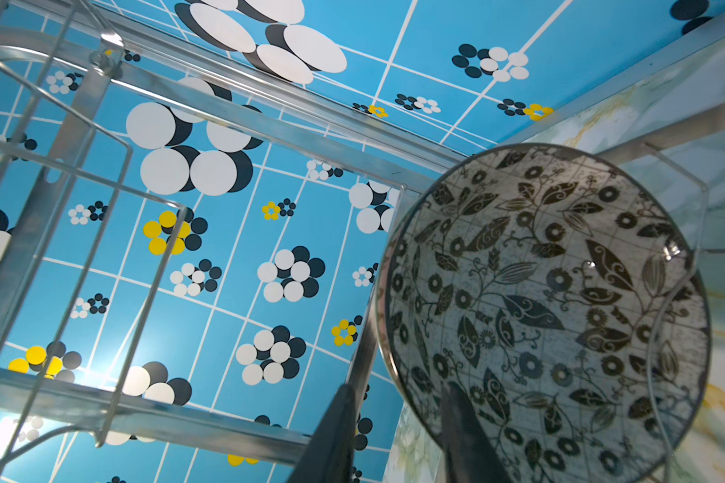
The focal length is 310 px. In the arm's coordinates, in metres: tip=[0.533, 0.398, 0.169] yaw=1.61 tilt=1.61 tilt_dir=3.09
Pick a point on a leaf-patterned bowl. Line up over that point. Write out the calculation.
Leaf-patterned bowl: pixel (536, 257)
Where the gripper would land: (635, 481)
Gap right in the image ~ 0.039 m, ignoring height (the point only appears left of the landing spot because of the viewpoint)
Gap up in the image ~ 0.064 m
Image right, in the arm's axes = (cos(yaw), sin(yaw)) = (cos(1.61), sin(1.61)) = (-0.039, 0.999)
Image up, in the arm's axes = (-sin(yaw), cos(yaw)) = (-0.999, -0.039)
Move = gap right * image right + gap up * image up = 0.039 * (-0.039, 0.999) + 0.064 * (-0.999, -0.039) = (-0.065, 0.036) m
New position = tip + move = (0.533, 0.398) + (-0.065, 0.036) = (0.468, 0.434) m
Length of the move = sqrt((-0.065)**2 + 0.036**2) = 0.074 m
Lined up already (within 0.02 m)? 0.074 >= 0.02, so no
